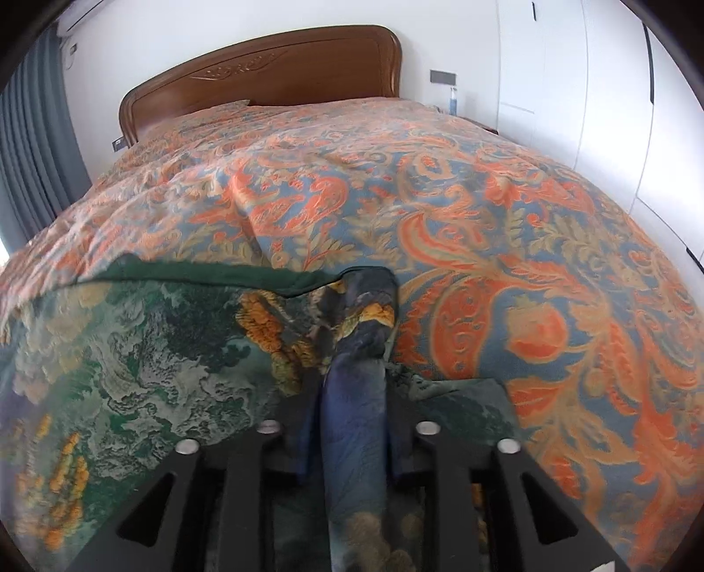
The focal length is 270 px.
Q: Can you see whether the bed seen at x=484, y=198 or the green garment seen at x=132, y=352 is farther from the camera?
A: bed
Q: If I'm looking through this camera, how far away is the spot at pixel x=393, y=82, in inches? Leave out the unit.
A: 43.7
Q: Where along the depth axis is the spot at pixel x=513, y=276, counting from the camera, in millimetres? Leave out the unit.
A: 160
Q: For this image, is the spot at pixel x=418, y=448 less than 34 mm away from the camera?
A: No.
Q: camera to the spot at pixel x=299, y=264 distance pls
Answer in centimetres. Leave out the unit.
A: 19.3
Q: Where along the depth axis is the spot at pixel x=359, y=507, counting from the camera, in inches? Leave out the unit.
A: 2.6
